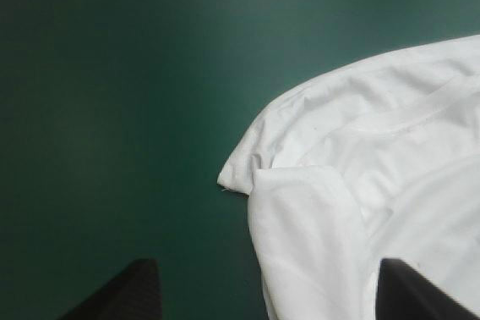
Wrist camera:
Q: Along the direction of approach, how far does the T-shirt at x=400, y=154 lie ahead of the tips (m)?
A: 0.297
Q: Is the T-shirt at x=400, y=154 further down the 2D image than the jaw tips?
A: no
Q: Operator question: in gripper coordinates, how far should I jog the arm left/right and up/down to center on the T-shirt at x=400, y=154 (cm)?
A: 13.5 to the right; 5.4 down
